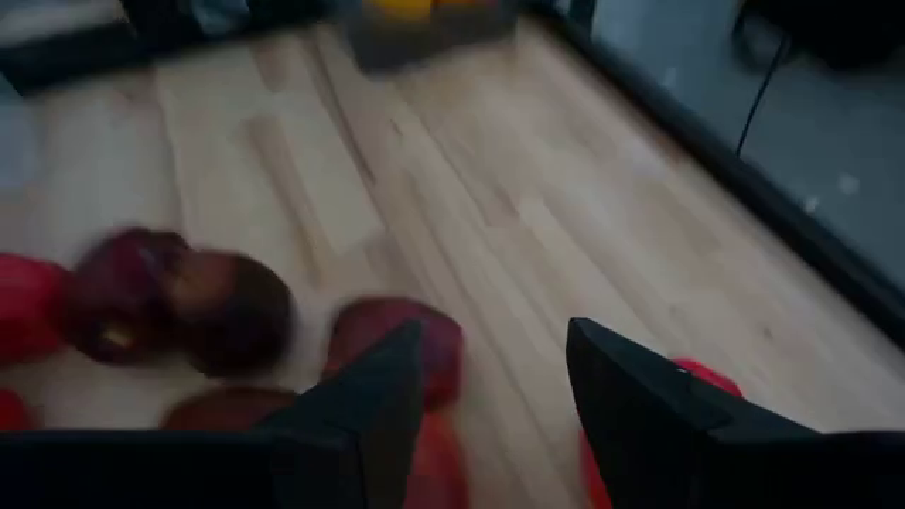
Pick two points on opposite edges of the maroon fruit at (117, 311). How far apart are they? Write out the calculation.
Physical size ≈ 7.7 cm
Edge pixels: (107, 361), (135, 228)
Apparent size = √((135 − 107)² + (361 − 228)²) = 136 px
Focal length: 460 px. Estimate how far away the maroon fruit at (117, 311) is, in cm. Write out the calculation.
Distance from the camera = focal length × physical size / apparent size = 460 × 7.7 / 136 = 26.0 cm
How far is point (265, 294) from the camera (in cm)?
25.2
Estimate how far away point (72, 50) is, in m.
0.440
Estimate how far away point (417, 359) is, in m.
0.092
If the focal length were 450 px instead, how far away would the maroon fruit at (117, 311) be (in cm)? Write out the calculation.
Distance from the camera = focal length × physical size / apparent size = 450 × 7.7 / 136 = 25.5 cm
